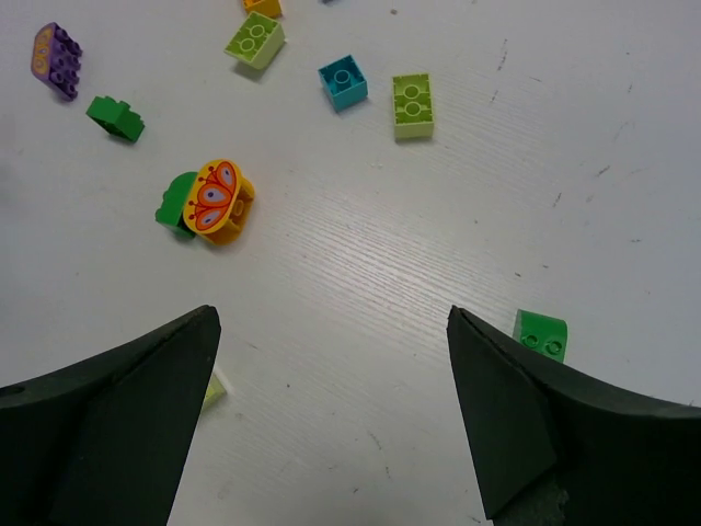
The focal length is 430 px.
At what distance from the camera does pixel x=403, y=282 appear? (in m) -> 0.333m
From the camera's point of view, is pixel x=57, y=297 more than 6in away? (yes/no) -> yes
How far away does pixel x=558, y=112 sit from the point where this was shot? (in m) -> 0.353m
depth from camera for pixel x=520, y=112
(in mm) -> 356mm
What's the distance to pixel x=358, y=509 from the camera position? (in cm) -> 29.7cm
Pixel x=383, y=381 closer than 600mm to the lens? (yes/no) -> yes
